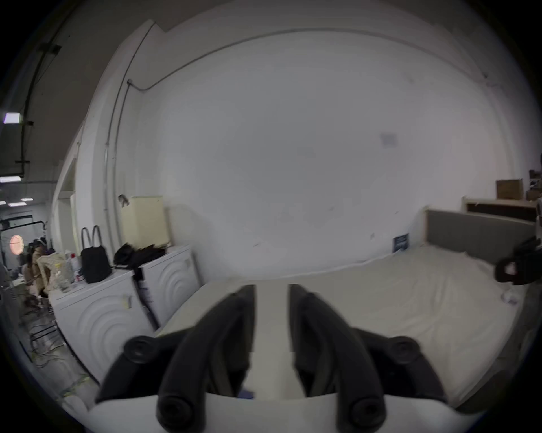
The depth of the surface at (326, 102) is 45.6 in.
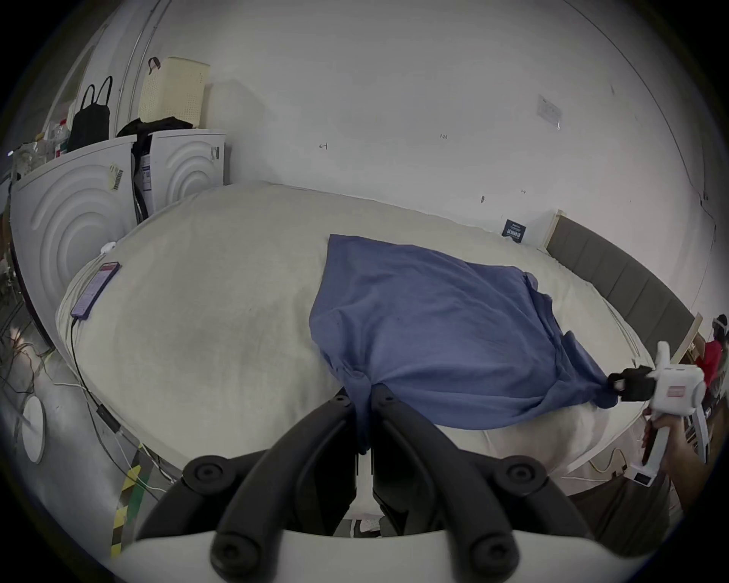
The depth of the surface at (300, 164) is 43.2 in.
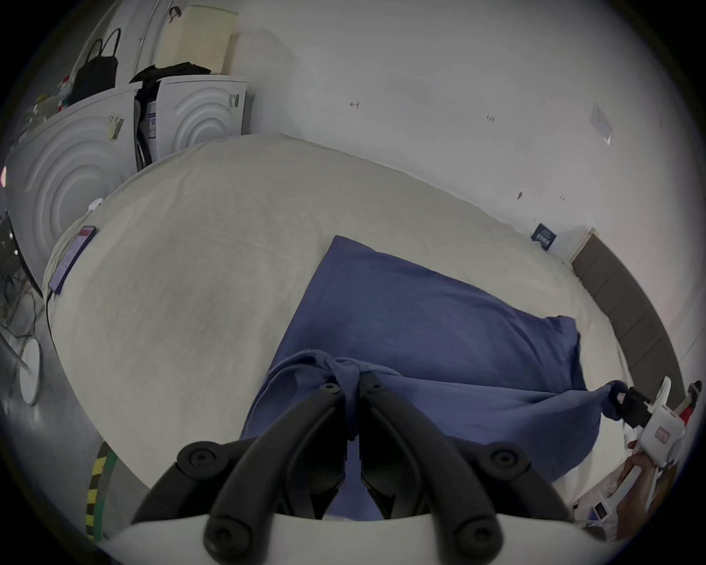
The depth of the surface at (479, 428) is 6.2 in.
